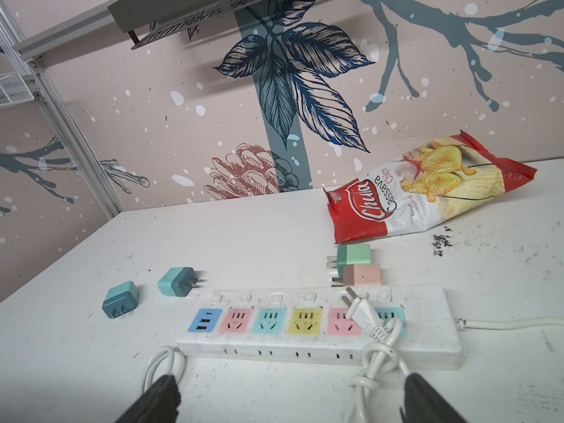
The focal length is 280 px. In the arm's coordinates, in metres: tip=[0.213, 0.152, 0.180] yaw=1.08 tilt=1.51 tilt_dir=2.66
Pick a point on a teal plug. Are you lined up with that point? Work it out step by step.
Teal plug: pixel (120, 302)
Where the gripper would land if it went straight down: below the image
Gap right in the image ≈ -0.302 m
Gap up in the image ≈ 0.262 m
Image right, in the arm's axes = (cos(yaw), sin(yaw)) = (cos(1.08), sin(1.08)) = (0.471, 0.882)
Image up, in the arm's axes = (-sin(yaw), cos(yaw)) = (-0.882, 0.471)
Move = gap right × image right + gap up × image up = -0.302 × (0.471, 0.882) + 0.262 × (-0.882, 0.471) = (-0.373, -0.143) m
Goal = tip + move = (0.213, 0.152) + (-0.373, -0.143) = (-0.160, 0.009) m
Length of the move = √((-0.373)² + (-0.143)²) = 0.399 m
Lined up (within 0.02 m)? 0.399 ≥ 0.02, so no
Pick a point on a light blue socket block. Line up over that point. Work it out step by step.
Light blue socket block: pixel (268, 324)
Where the gripper would land if it went straight down: below the image
Gap right in the image ≈ -0.057 m
Gap up in the image ≈ 0.160 m
Image right, in the arm's axes = (cos(yaw), sin(yaw)) = (cos(1.08), sin(1.08)) = (0.471, 0.882)
Image up, in the arm's axes = (-sin(yaw), cos(yaw)) = (-0.882, 0.471)
Move = gap right × image right + gap up × image up = -0.057 × (0.471, 0.882) + 0.160 × (-0.882, 0.471) = (-0.168, 0.025) m
Goal = tip + move = (0.213, 0.152) + (-0.168, 0.025) = (0.045, 0.177) m
Length of the move = √((-0.168)² + 0.025²) = 0.170 m
Already lined up (within 0.02 m)? 0.170 ≥ 0.02, so no
